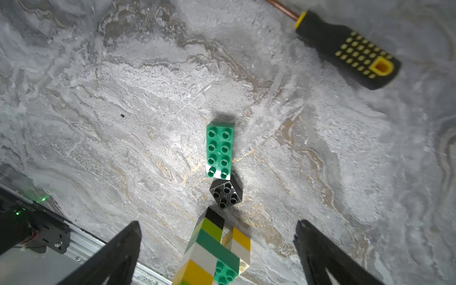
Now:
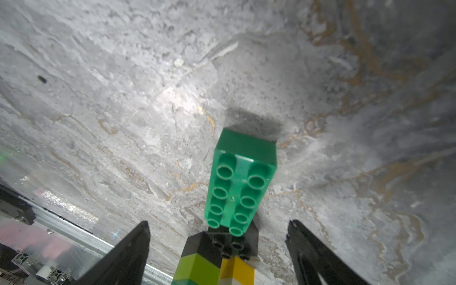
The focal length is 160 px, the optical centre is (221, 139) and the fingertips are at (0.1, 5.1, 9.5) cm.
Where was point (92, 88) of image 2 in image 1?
[148, 115]
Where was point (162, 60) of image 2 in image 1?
[182, 96]
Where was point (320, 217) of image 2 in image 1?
[271, 165]
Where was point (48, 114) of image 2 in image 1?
[118, 136]
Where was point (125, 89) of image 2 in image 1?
[164, 112]
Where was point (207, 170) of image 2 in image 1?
[205, 150]
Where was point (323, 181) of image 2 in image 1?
[262, 140]
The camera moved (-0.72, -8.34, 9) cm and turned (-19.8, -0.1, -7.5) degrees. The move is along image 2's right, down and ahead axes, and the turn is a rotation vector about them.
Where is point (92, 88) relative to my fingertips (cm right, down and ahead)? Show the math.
In image 1: (148, 115)
Lens distortion: small
Corrected for the turn = (148, 115) rotated by (19.8, 0.1, 7.5) degrees = (147, 42)
Parallax in x = 147 - 92 = 55 px
Pixels from centre = 147 - 221 = -74 px
Depth = (focal length · move right - pixels from centre · move ahead) / parallax = (160 · (-0.72) - (-74) · 9) / 55 = (-115.2 - (-666)) / 55 = 550.8 / 55 = 10.0 cm
Right of the camera ≈ -8.1 cm
Down from the camera ≈ -2.9 cm
Offset = (right, down, depth) - fingertips = (-8.1, -2.9, 10.0) - (0.1, 5.1, 9.5) = (-8.2, -8.0, 0.5) cm
Between the fingers? no
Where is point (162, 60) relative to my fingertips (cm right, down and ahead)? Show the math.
In image 1: (182, 96)
Lens distortion: small, but non-square pixels can throw off triangulation
Estimated depth ≈ 8.2 cm
Right of the camera ≈ -3.0 cm
Down from the camera ≈ -3.8 cm
Offset = (right, down, depth) - fingertips = (-3.0, -3.8, 8.2) - (0.1, 5.1, 9.5) = (-3.1, -8.9, -1.3) cm
Between the fingers? no
